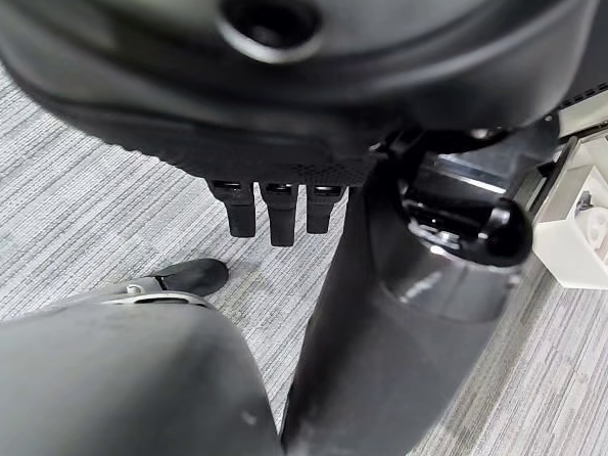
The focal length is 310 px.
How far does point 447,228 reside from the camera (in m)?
0.061

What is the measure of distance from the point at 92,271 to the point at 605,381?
1.514 meters

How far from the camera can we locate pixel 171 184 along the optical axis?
2.030ft

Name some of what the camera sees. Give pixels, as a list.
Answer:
- grey carpet [69, 209]

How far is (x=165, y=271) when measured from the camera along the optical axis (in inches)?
22.19

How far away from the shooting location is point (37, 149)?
1.855 feet

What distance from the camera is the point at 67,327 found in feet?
0.506

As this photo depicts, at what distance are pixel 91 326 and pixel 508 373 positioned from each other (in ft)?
3.340

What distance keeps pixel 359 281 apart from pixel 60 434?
97mm

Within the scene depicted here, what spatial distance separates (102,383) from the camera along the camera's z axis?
115mm

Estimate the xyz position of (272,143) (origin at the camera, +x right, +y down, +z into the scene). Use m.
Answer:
(-0.006, -0.017, 0.062)

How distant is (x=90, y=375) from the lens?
0.119 meters

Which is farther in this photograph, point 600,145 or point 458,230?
point 600,145

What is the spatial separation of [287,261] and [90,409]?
0.575 m

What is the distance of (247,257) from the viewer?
0.650 meters

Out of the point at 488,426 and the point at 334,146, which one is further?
the point at 488,426

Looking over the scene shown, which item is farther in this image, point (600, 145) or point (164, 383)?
point (600, 145)

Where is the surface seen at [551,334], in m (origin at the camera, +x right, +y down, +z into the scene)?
(0.752, 0.325, 0.895)
